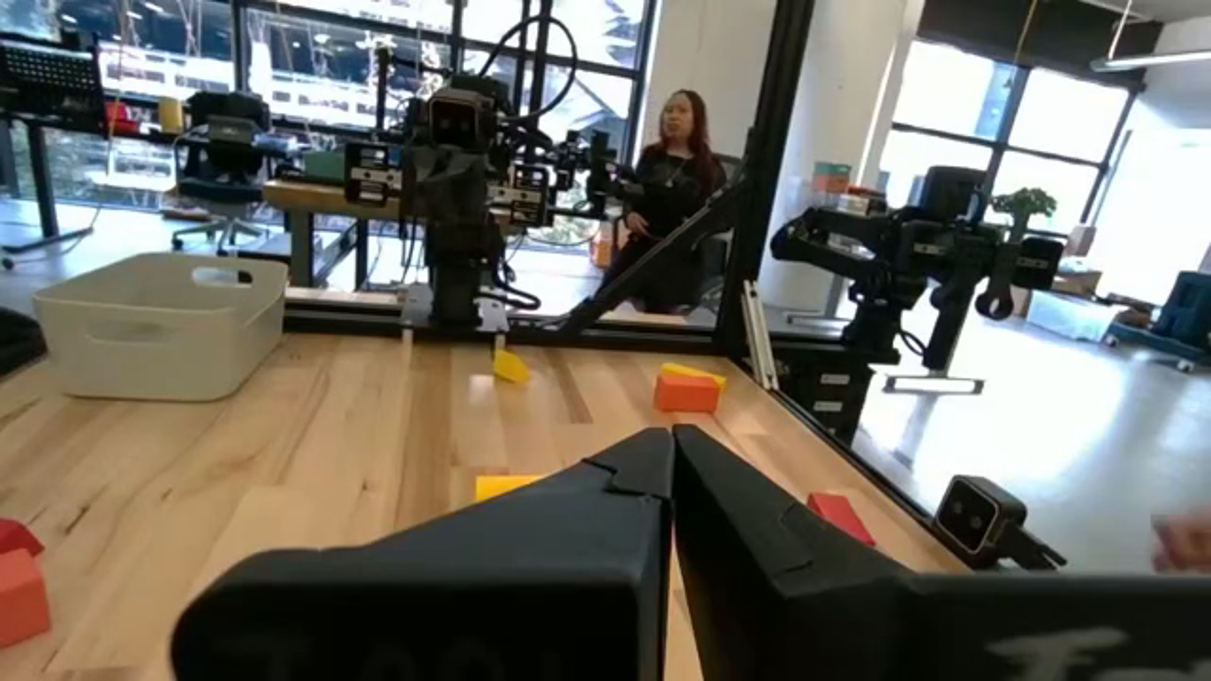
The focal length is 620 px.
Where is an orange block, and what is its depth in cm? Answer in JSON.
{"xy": [687, 394], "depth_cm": 64.4}
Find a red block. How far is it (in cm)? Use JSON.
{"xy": [19, 532], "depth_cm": 31.4}
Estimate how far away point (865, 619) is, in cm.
3.9
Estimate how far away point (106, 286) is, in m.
0.552
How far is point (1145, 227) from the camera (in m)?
4.573
